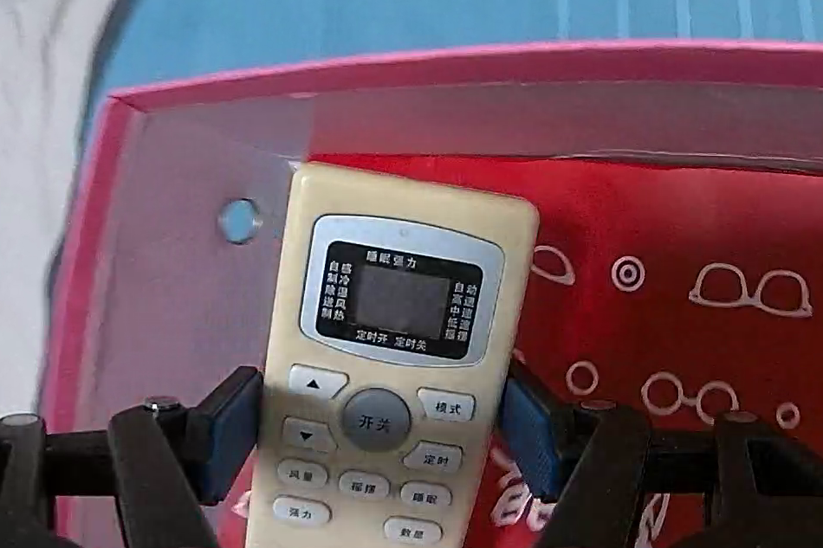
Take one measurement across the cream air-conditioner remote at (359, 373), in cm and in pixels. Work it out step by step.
Physical size ≈ 4.5 cm
Opposite edges: (267, 359), (500, 396)
Size in pixels = √((500 - 267)² + (396 - 359)²) = 236 px
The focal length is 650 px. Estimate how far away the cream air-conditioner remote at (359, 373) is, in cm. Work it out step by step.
Distance from the camera = focal length × physical size / size in pixels = 650 × 4.5 / 236 = 12.4 cm
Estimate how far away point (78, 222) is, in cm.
20.1
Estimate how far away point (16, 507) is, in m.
0.063
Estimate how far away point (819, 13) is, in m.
0.172
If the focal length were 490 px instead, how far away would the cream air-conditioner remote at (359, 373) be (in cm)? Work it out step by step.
Distance from the camera = focal length × physical size / size in pixels = 490 × 4.5 / 236 = 9.3 cm
